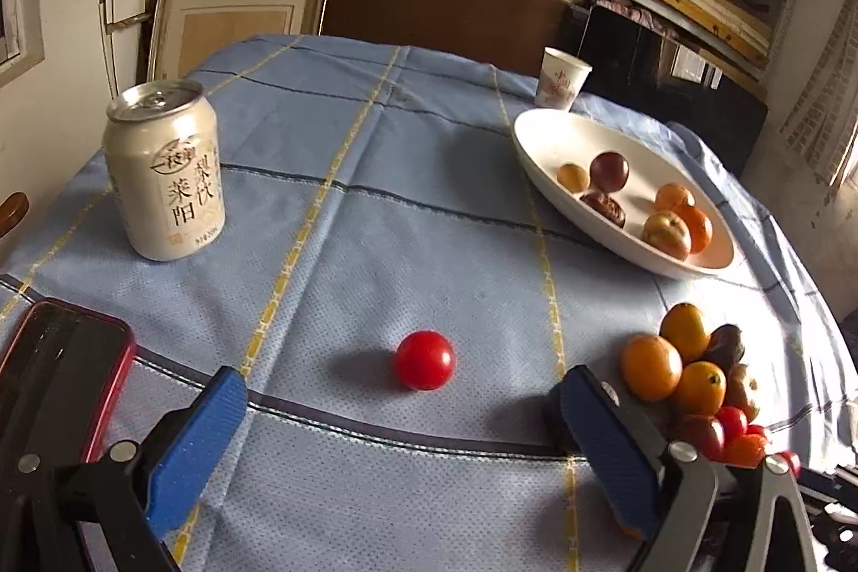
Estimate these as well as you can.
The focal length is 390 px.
Would the orange at (x=652, y=364) be cut away before the middle if you cropped the photo bit by bit from its right side?
yes
Suppose a lens blur is added that grows stronger with distance from the camera. Which of the dark wrinkled fruit at (x=599, y=201) or the small red tomato at (x=424, y=358) would be less blurred?
the small red tomato
Swiping on a touchscreen showing this image from the orange at (x=652, y=364) straight over to the small red tomato at (x=424, y=358), would the swipe go left or right?
left
In a y-up frame laid over the photo, is the y component of the offset vector from the orange at (x=652, y=364) toward the dark wrinkled fruit at (x=599, y=201) negative or positive?
positive
If the arm adds an item to the left end of the row formed by the dark wrinkled fruit at (x=599, y=201) and the small red tomato at (x=424, y=358), which one does it go next to, the small red tomato at (x=424, y=358) or the dark wrinkled fruit at (x=599, y=201)?
the small red tomato
